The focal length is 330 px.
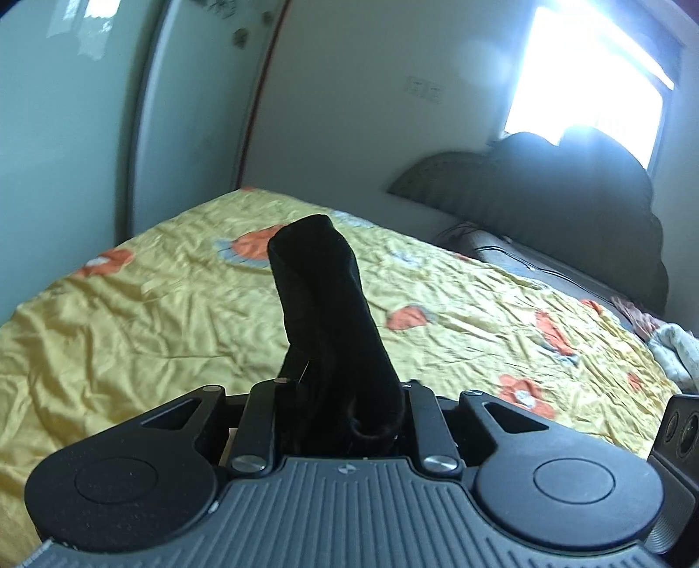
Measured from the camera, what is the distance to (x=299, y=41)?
118.5cm

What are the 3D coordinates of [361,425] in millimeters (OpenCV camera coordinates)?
(4, 38, 89)

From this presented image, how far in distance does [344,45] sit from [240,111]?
0.570m

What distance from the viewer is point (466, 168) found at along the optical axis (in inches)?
53.59

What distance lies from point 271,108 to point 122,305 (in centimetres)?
139.4

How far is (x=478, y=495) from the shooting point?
0.052 m

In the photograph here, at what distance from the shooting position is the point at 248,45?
3.375 ft

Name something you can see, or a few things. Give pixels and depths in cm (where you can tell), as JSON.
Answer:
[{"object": "black fabric pants", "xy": [323, 306]}, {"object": "yellow floral bedspread", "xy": [175, 315], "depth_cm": 31.8}]

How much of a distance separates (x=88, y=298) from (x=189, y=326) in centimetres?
12.9

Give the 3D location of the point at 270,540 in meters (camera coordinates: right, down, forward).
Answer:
(-0.013, 0.040, 0.041)

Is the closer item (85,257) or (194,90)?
(85,257)

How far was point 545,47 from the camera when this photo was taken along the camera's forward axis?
1069mm

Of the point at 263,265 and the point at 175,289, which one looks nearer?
the point at 175,289

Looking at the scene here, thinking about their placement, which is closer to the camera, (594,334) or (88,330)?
(88,330)

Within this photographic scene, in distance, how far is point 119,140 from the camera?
652 mm

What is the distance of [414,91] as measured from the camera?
1263 millimetres

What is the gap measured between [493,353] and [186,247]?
48.8cm

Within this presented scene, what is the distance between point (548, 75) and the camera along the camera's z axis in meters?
1.143
